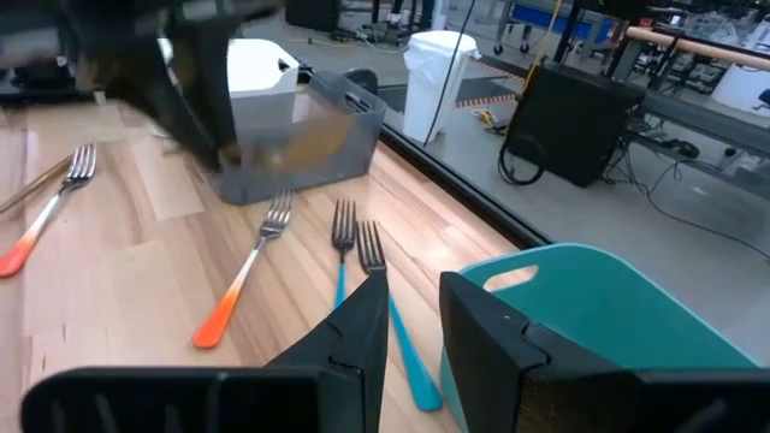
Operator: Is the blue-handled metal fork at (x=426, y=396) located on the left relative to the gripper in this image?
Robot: No.
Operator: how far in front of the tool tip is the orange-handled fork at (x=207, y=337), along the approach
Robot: 0.122 metres.
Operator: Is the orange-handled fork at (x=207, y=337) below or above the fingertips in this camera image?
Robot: Below.
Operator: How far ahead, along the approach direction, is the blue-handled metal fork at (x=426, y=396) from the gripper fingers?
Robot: 0.097 metres.
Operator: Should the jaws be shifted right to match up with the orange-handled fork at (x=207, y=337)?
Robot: No.
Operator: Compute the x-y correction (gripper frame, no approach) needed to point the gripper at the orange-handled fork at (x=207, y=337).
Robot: 0.129 metres left and 0.112 metres down.
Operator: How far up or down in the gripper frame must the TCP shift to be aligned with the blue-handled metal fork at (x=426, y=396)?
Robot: 0.138 metres down.
